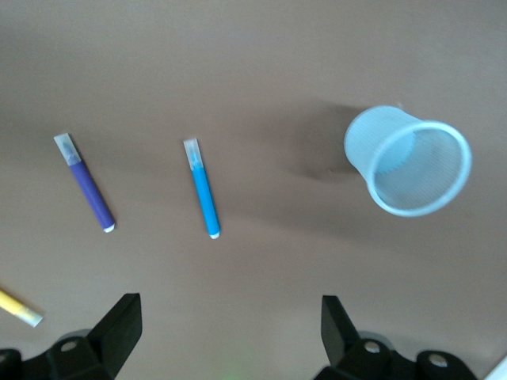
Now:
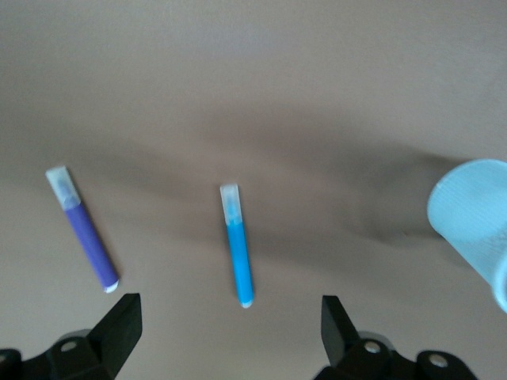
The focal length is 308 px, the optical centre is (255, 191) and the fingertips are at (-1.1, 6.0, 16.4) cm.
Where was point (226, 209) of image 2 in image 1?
[189, 157]
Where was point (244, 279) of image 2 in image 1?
[210, 215]
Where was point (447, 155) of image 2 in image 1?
[351, 105]
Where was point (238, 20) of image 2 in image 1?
[182, 14]
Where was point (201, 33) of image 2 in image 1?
[157, 25]
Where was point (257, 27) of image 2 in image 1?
[197, 18]
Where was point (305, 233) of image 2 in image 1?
[253, 175]
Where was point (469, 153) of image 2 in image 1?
[367, 102]
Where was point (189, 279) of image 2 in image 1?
[169, 219]
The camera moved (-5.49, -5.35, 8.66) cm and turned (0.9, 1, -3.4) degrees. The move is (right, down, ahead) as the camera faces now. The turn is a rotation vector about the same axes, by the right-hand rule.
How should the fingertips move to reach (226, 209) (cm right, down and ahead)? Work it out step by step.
Same point in image 1: (189, 157)
Lens distortion: small
Corrected for the turn = (189, 157) rotated by (-0.9, -1, 3.4) degrees = (185, 158)
Parallax in y = 158 - 209 = -51 px
Pixels from centre = 158 - 191 = -33 px
Depth = (focal length * move down - pixels from centre * move ahead) / parallax = (308 * (-5.35) - (-33) * 8.66) / (-51) = (-1647.8 - (-285.78)) / (-51) = -1362.02 / (-51) = 26.7 cm
Right of the camera = (x - centre x) * depth / focal length = (226 - 255) * 26.7 / 308 = -2.5 cm
Down from the camera = (y - centre y) * depth / focal length = (209 - 191) * 26.7 / 308 = 1.6 cm
From the fingertips = (right, down, depth) - fingertips = (-2.5, 1.6, 26.7) - (-1.1, 6.0, 16.4) = (-1.4, -4.4, 10.3) cm
Between the fingers? no
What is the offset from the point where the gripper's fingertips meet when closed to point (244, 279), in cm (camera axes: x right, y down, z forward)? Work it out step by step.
Same point in image 1: (210, 215)
Lens distortion: small
Corrected for the turn = (210, 215) rotated by (-0.9, -1, 3.4) degrees = (203, 217)
Parallax in y = 217 - 279 = -62 px
Pixels from centre = 217 - 191 = 26 px
Depth = (focal length * move down - pixels from centre * move ahead) / parallax = (308 * (-5.35) - 26 * 8.66) / (-62) = (-1647.8 - 225.16) / (-62) = -1872.96 / (-62) = 30.2 cm
Right of the camera = (x - centre x) * depth / focal length = (244 - 255) * 30.2 / 308 = -1.1 cm
Down from the camera = (y - centre y) * depth / focal length = (279 - 191) * 30.2 / 308 = 8.6 cm
From the fingertips = (right, down, depth) - fingertips = (-1.1, 8.6, 30.2) - (-1.1, 6.0, 16.4) = (0.0, 2.6, 13.8) cm
Between the fingers? no
